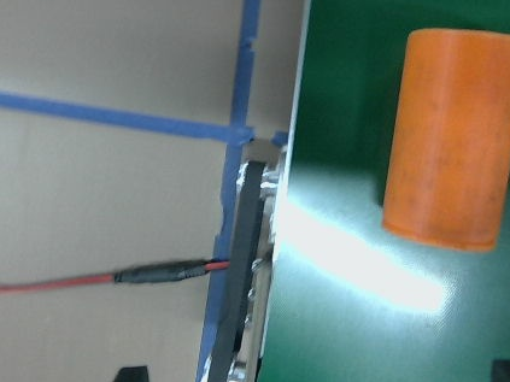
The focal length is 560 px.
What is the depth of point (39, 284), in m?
0.36
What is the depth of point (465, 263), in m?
0.25
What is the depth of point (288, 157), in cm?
25.5
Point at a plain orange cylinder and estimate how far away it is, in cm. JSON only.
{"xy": [456, 137], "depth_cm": 21.7}
